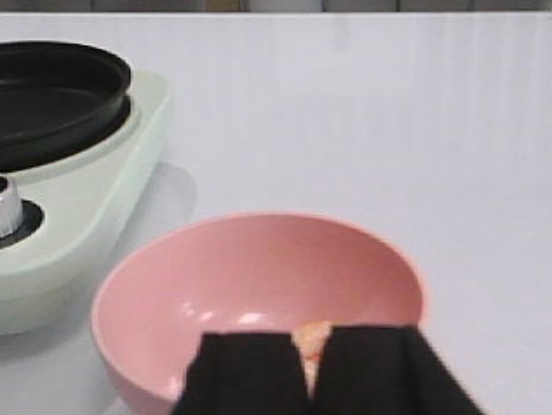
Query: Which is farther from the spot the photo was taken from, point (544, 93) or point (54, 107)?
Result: point (544, 93)
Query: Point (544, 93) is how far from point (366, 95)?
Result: 14.1 centimeters
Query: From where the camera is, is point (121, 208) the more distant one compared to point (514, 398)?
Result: yes
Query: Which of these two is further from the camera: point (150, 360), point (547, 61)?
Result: point (547, 61)
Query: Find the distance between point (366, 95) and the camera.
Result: 68.6 centimeters
